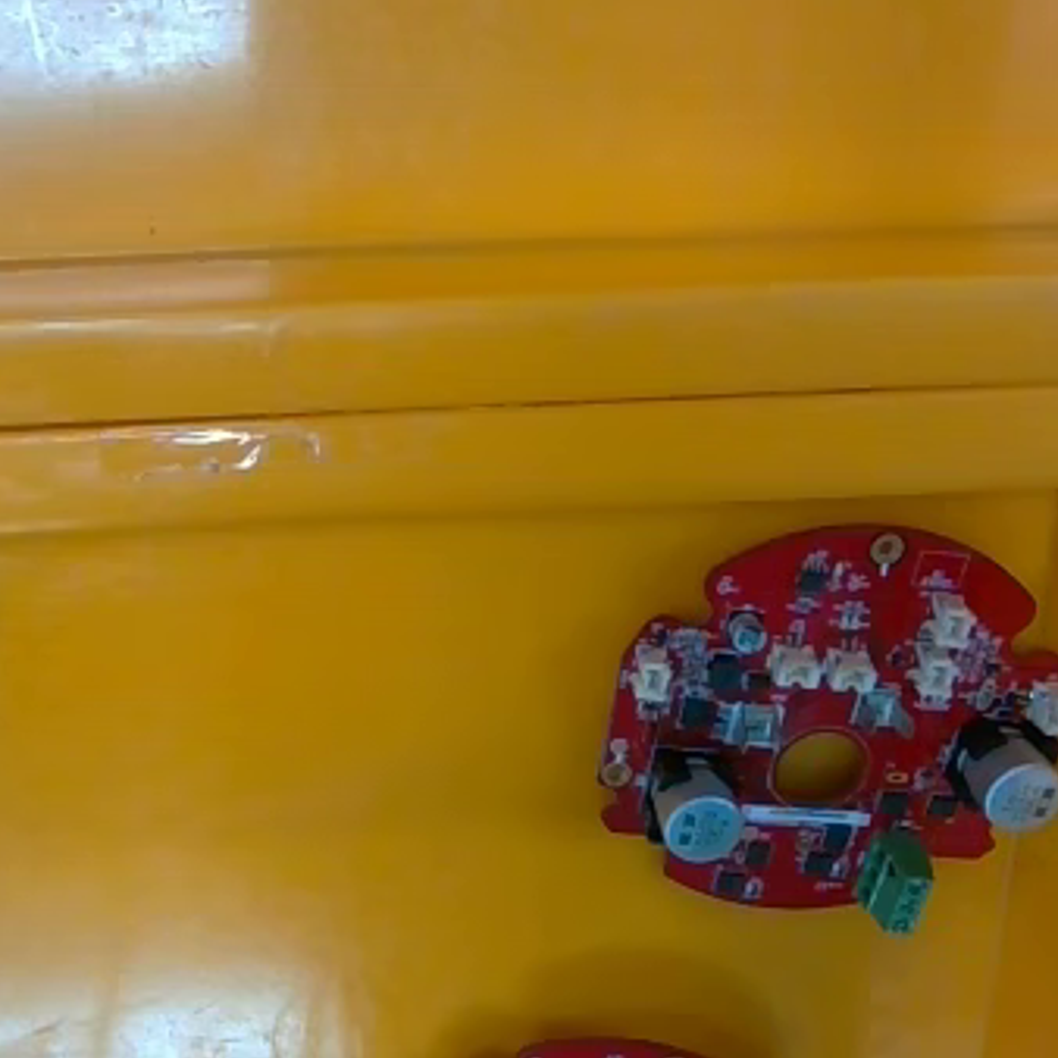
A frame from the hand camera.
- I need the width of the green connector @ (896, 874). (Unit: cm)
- 1.4 centimeters
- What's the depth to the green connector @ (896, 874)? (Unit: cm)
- 25.4 centimeters
